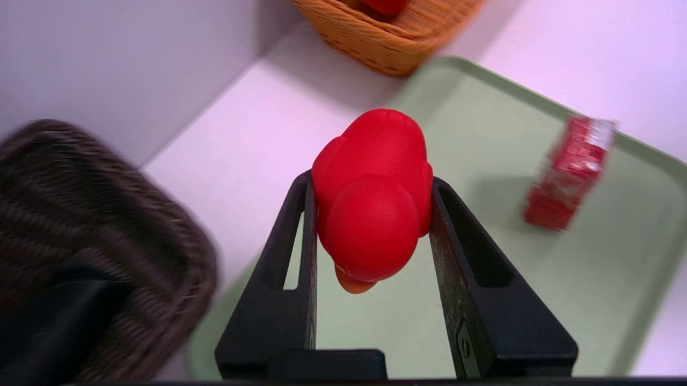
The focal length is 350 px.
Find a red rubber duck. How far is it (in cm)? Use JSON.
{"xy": [371, 166], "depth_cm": 10.4}
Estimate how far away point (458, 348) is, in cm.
8.3
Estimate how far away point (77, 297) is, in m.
0.246
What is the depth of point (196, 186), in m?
0.340
